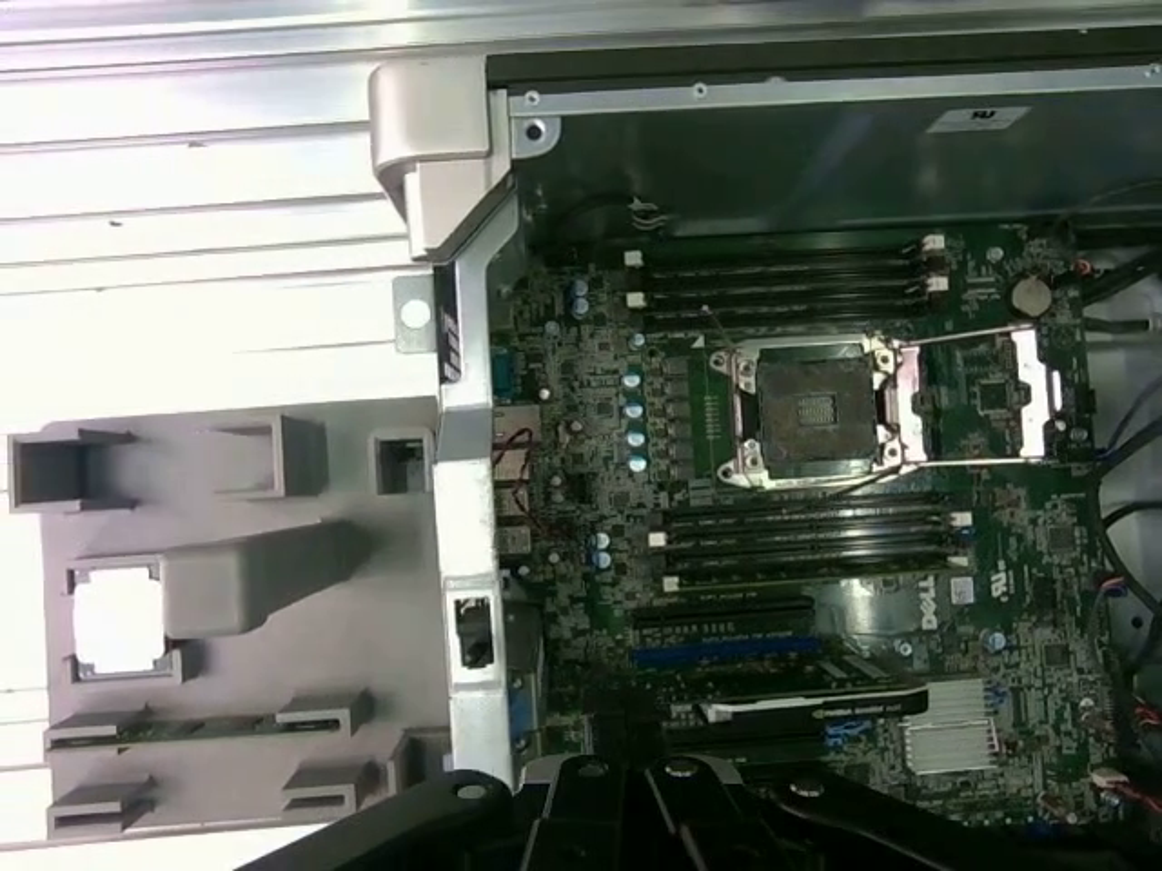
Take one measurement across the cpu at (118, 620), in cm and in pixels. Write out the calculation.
Physical span ≈ 5.4 cm
Edges: (113, 565), (123, 675)
Span in pixels = √((123 − 113)² + (675 − 565)²) = 110 px
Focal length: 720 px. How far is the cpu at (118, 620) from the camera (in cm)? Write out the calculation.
Depth = focal length × physical span ÷ span in pixels = 720 × 5.4 ÷ 110 = 35.3 cm
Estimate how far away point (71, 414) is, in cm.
36.9
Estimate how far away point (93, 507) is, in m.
0.335
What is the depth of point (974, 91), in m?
0.215
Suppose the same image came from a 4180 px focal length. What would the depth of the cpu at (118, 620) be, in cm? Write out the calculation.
Depth = focal length × physical span ÷ span in pixels = 4180 × 5.4 ÷ 110 = 205.2 cm
